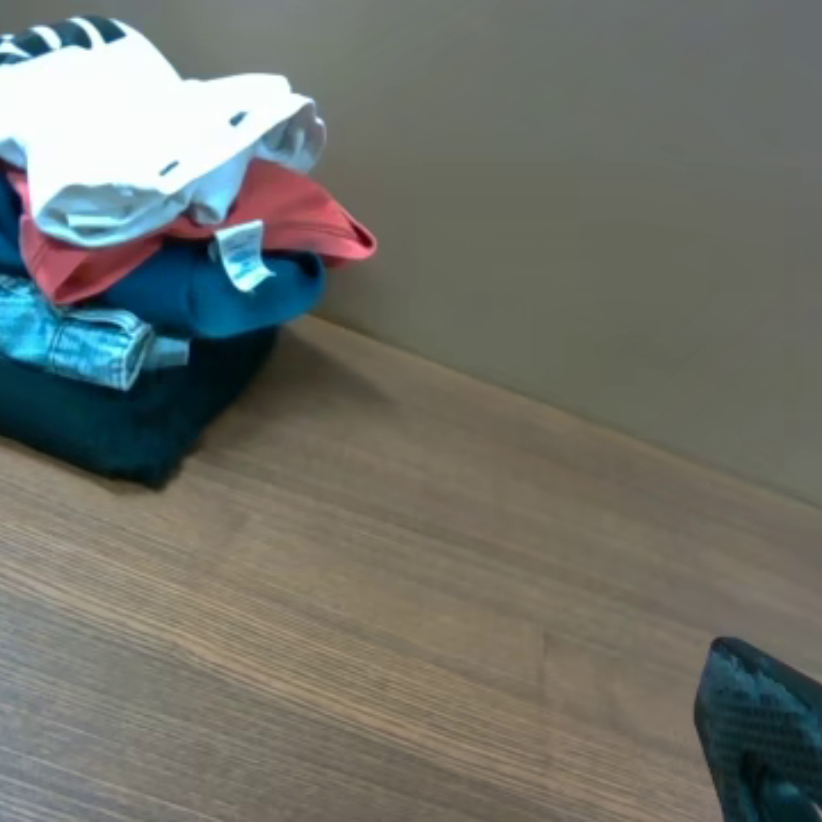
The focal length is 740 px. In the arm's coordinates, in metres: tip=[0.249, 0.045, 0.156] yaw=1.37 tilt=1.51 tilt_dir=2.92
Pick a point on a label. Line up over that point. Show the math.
Label: at (240, 240)
Spot straight below the gripper: below the image
Error right in the image ≈ -0.041 m
Error up in the image ≈ 0.340 m
Image right, in the arm's axes = (cos(yaw), sin(yaw)) = (cos(1.37), sin(1.37)) = (0.199, 0.980)
Image up, in the arm's axes = (-sin(yaw), cos(yaw)) = (-0.980, 0.199)
Move = error right × image right + error up × image up = -0.041 × (0.199, 0.980) + 0.340 × (-0.980, 0.199) = (-0.341, 0.027) m
New position = tip + move = (0.249, 0.045) + (-0.341, 0.027) = (-0.092, 0.072) m
Length of the move = √((-0.341)² + 0.027²) = 0.342 m
Lined up already (within 0.02 m)? 0.342 ≥ 0.02, so no
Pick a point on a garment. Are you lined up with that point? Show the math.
Garment: at (124, 434)
Spot straight below the gripper: below the image
Error right in the image ≈ -0.069 m
Error up in the image ≈ 0.251 m
Image right, in the arm's axes = (cos(yaw), sin(yaw)) = (cos(1.37), sin(1.37)) = (0.199, 0.980)
Image up, in the arm's axes = (-sin(yaw), cos(yaw)) = (-0.980, 0.199)
Move = error right × image right + error up × image up = -0.069 × (0.199, 0.980) + 0.251 × (-0.980, 0.199) = (-0.260, -0.018) m
New position = tip + move = (0.249, 0.045) + (-0.260, -0.018) = (-0.011, 0.027) m
Length of the move = √((-0.260)² + (-0.018)²) = 0.261 m
Lined up (within 0.02 m)? 0.261 ≥ 0.02, so no
